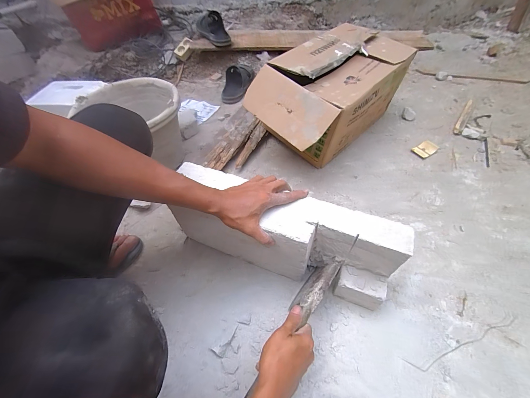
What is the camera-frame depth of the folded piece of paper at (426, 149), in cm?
82.1
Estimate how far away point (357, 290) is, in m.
0.492
